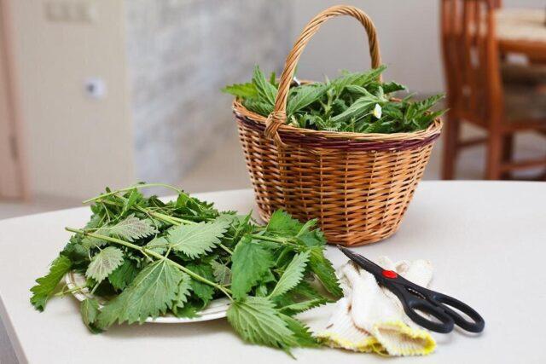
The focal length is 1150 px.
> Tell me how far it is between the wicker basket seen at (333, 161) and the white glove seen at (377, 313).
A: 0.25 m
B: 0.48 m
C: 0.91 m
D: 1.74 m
A: 0.25 m
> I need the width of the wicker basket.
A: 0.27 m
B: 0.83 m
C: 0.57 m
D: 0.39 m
A: 0.27 m
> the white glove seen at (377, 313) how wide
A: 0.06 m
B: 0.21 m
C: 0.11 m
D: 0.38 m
C: 0.11 m
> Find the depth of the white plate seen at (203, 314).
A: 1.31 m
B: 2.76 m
A: 1.31 m
